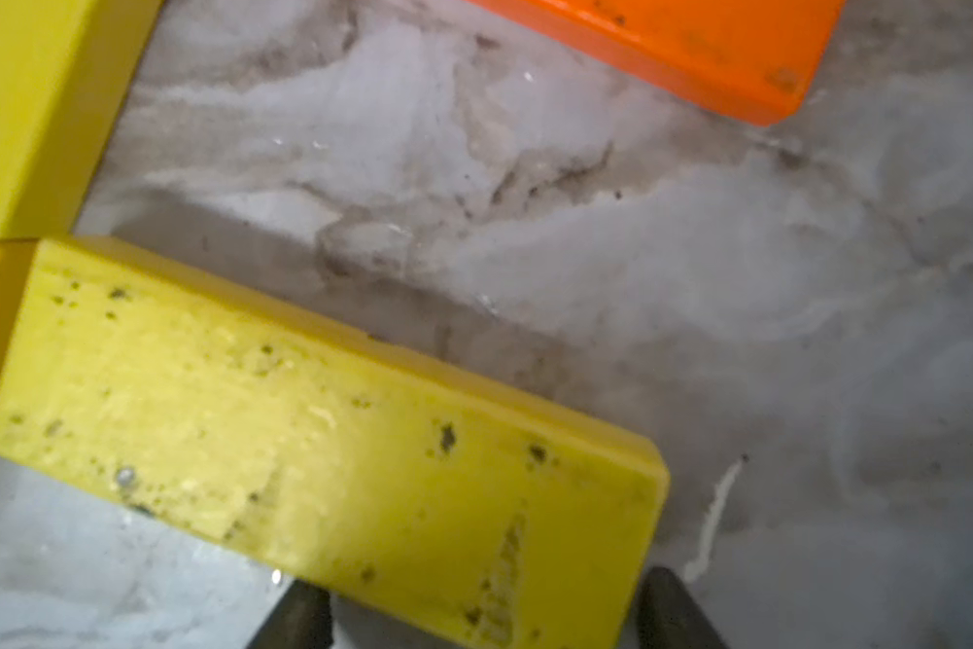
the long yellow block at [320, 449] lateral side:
Left.
